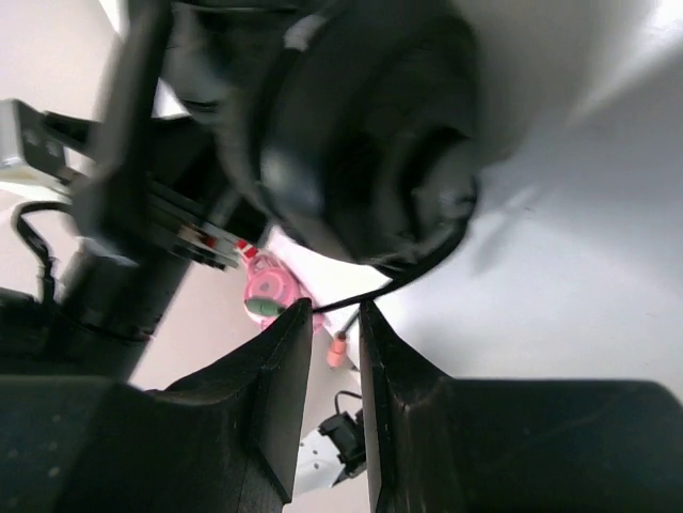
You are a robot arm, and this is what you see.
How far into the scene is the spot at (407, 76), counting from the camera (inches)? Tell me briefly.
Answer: From the viewpoint of this photo, the spot at (407, 76) is 3.6 inches away.
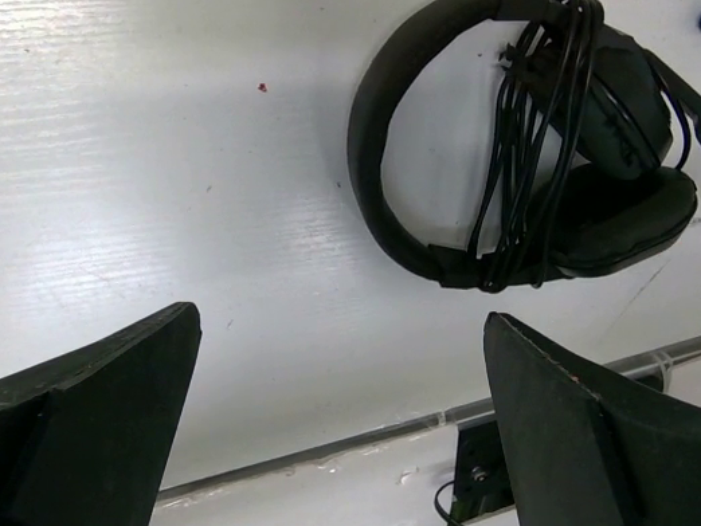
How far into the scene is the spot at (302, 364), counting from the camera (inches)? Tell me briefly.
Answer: From the viewpoint of this photo, the spot at (302, 364) is 13.0 inches away.
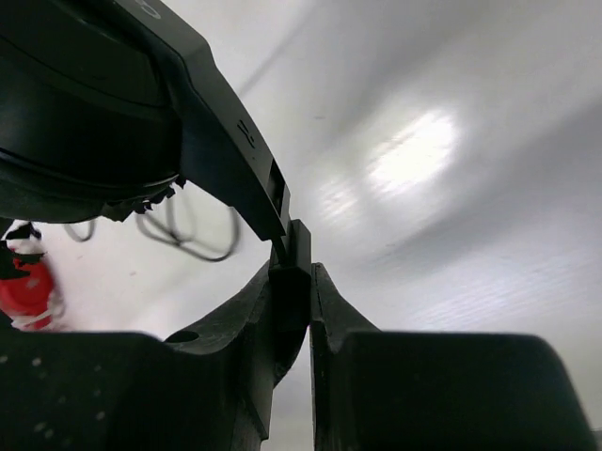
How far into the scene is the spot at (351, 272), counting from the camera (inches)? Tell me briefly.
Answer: From the viewpoint of this photo, the spot at (351, 272) is 10.6 inches away.
